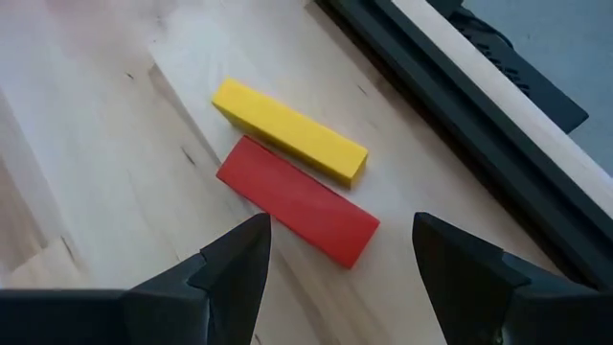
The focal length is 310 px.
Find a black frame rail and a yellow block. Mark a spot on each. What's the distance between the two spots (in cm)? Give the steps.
Black frame rail: pixel (450, 105), depth ≈ 13.9 cm
Yellow block: pixel (290, 131), depth ≈ 13.5 cm
Gap across the image ≈ 7.3 cm
Depth gap = 13.9 − 13.5 = 0.4 cm
Total distance = √(gap across the image² + depth gap²) = √(7.3² + 0.4²) = 7.3 cm
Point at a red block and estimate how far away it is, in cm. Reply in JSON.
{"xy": [298, 213], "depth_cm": 13.7}
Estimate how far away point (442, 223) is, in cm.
9.4
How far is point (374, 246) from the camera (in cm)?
14.4
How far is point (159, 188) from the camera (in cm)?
16.4
